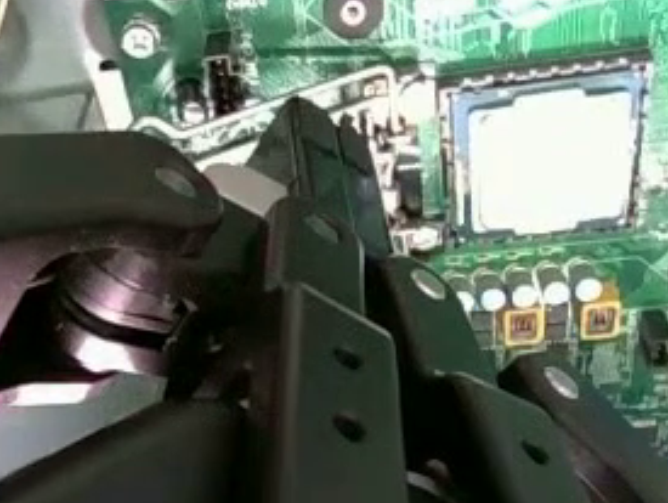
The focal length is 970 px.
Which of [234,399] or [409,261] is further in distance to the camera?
[409,261]

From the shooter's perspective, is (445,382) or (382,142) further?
(382,142)

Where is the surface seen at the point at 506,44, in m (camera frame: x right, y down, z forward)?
(0.035, -0.042, 0.207)

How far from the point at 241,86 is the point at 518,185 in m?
0.064

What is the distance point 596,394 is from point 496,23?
0.094 metres

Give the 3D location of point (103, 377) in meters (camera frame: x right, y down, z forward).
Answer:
(-0.028, 0.015, 0.115)

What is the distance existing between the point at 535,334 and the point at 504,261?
0.066 ft

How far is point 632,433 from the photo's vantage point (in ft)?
0.433

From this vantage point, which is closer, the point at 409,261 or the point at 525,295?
the point at 409,261

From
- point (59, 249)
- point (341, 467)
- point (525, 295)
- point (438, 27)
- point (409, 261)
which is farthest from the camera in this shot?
point (525, 295)

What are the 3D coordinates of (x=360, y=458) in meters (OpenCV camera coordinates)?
(0.002, 0.018, 0.086)

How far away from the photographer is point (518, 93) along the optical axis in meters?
0.208

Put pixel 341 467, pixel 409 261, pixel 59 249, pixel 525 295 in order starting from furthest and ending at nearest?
pixel 525 295 > pixel 409 261 > pixel 59 249 > pixel 341 467

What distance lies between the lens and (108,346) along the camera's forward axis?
117 millimetres

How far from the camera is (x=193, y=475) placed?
8.3 centimetres

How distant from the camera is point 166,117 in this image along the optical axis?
21.2cm

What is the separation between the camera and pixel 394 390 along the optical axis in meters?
0.101

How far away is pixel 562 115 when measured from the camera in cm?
20.9

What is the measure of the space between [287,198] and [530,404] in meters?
0.045

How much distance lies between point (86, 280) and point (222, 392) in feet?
0.078

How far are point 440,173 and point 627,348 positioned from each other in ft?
0.246

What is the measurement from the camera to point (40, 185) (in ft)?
0.340

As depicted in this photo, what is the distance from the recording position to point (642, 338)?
0.816ft
